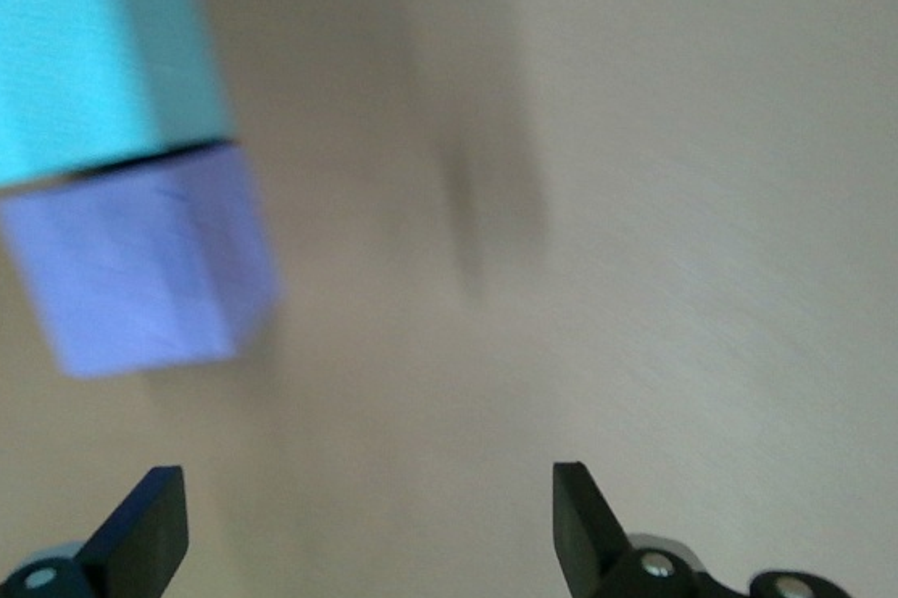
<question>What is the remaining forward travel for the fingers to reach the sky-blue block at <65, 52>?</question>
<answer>2.7 cm</answer>
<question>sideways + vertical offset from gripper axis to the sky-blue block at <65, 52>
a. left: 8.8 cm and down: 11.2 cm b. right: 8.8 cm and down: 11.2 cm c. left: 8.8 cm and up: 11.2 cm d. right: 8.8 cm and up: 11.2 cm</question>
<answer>c.</answer>
